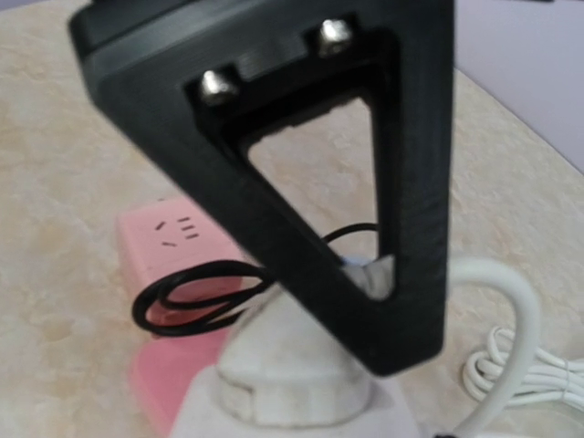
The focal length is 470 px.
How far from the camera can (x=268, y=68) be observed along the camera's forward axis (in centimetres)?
7.2

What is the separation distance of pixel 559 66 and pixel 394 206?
21.42 inches

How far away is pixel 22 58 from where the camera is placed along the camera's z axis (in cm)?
41.1

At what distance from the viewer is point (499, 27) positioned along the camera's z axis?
0.532m

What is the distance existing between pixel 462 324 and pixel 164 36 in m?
0.332

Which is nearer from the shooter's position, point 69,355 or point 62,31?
point 69,355

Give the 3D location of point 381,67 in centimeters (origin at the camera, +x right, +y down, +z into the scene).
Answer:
(1.8, -2.9, 8.6)

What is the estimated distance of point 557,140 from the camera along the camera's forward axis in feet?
1.748

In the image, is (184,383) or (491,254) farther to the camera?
(491,254)

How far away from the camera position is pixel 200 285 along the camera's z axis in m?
0.247

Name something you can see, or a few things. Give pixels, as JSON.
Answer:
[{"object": "thin black cord", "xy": [196, 301]}]

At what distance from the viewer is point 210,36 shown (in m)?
0.069

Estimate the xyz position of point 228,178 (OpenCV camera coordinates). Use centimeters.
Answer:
(-1.0, -0.7, 7.7)

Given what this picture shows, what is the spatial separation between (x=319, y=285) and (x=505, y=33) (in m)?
0.574

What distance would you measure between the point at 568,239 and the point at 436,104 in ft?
1.475

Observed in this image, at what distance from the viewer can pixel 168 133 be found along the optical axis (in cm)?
7.3

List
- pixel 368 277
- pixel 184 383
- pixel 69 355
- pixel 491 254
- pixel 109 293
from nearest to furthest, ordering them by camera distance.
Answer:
pixel 368 277, pixel 184 383, pixel 69 355, pixel 109 293, pixel 491 254

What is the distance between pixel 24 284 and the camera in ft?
0.916
